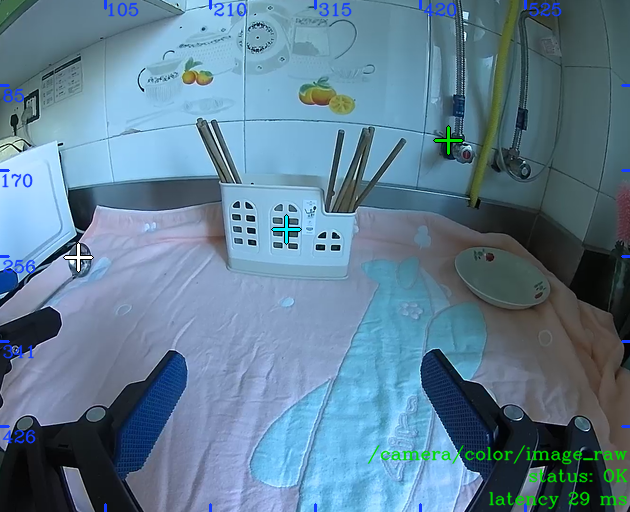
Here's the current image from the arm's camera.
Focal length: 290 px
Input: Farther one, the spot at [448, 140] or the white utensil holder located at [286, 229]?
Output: the spot at [448, 140]
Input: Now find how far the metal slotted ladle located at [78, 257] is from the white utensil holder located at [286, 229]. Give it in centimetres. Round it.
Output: 39 cm
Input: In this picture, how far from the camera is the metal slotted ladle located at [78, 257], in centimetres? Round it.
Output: 40 cm
